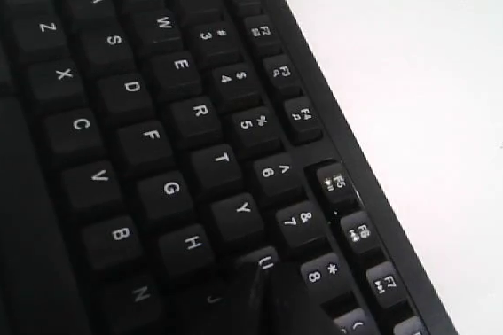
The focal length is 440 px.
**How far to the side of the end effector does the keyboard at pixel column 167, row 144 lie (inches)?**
1.2in left

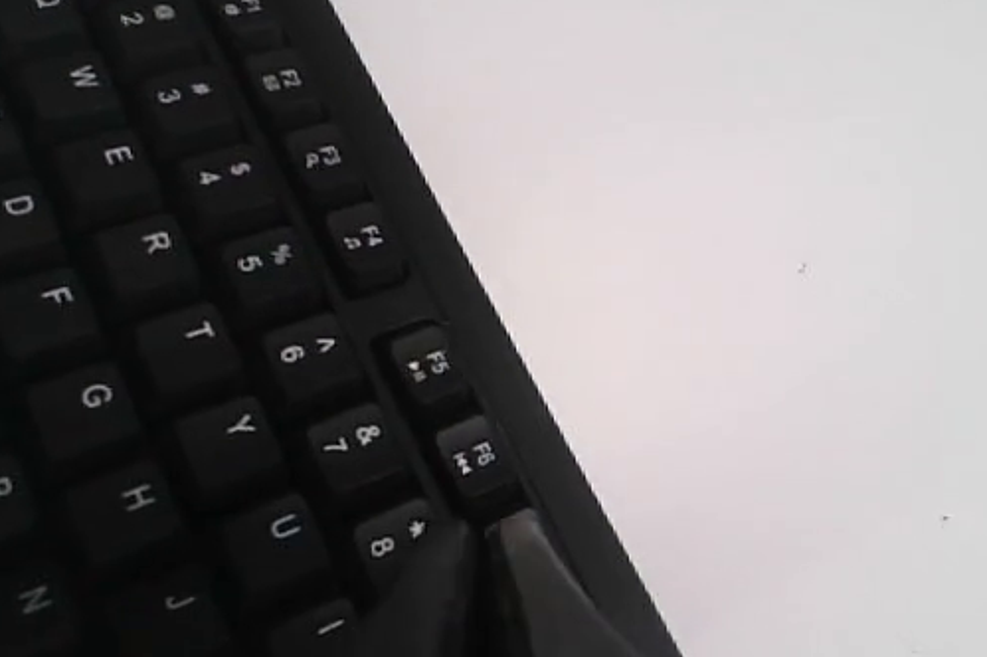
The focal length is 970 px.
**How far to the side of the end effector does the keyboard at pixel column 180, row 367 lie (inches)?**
2.0in left

